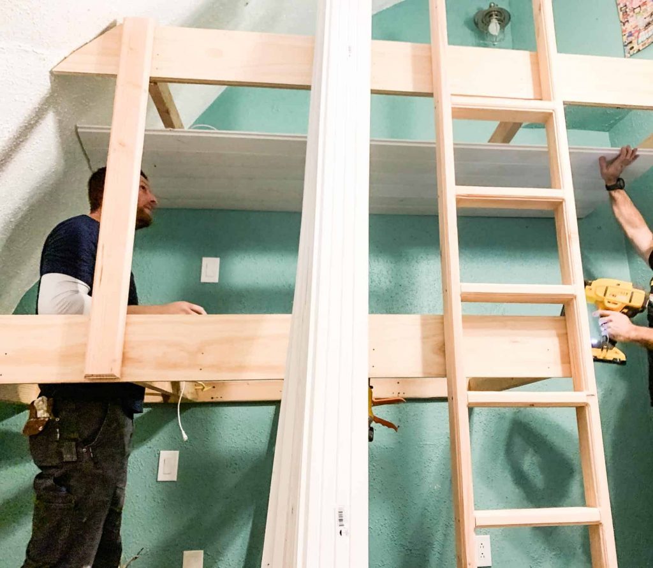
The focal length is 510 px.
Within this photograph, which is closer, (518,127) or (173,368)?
(173,368)

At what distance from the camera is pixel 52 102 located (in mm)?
1527

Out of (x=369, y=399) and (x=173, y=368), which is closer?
(x=173, y=368)

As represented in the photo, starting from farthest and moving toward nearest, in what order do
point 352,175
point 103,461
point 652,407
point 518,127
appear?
point 652,407, point 518,127, point 103,461, point 352,175

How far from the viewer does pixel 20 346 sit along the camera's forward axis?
1.20 meters

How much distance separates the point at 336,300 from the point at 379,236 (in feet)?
5.19

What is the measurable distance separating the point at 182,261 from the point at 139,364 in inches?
50.5

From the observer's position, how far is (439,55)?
1.47m

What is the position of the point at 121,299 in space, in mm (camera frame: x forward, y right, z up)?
(1218, -494, -38)

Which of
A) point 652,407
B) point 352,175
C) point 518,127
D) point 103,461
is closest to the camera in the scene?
point 352,175

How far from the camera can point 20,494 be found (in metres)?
2.15

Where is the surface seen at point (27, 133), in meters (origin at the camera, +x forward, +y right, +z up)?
(1.50, -0.89, 0.45)

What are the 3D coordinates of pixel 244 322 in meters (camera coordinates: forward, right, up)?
(1.24, -0.20, -0.09)

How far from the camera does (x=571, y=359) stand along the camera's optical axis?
1284 mm

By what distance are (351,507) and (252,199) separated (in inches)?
68.8

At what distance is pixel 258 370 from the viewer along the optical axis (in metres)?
1.22

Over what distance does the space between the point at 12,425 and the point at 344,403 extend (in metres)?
1.92

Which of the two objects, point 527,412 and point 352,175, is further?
point 527,412

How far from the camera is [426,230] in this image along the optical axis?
2586 millimetres

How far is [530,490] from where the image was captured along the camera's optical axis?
2322mm

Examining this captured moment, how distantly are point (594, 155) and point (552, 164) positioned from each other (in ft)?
2.42

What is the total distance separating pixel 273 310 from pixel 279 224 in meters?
0.44

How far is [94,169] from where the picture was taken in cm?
200
